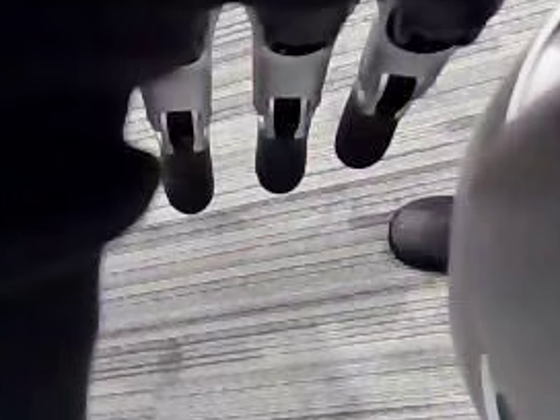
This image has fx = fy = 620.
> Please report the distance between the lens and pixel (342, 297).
Roughly 61.4 centimeters.
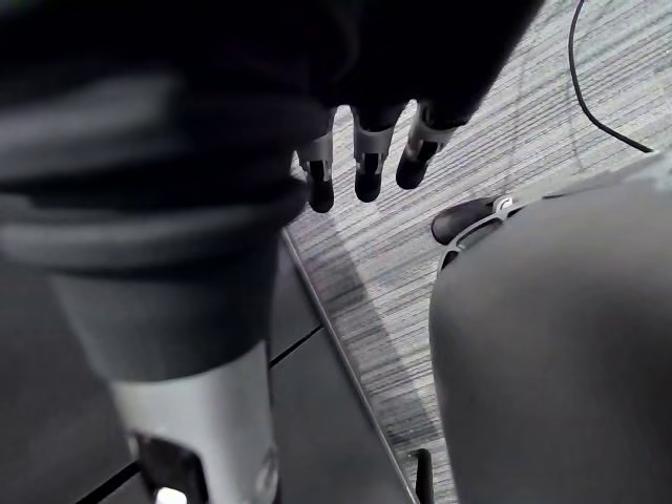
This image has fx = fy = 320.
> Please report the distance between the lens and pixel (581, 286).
Roughly 7.8 centimeters.
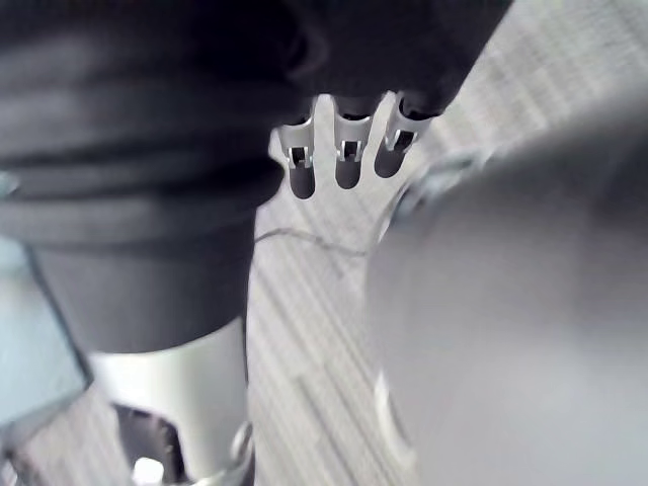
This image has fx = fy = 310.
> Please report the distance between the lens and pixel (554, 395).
Roughly 10.9 centimeters.
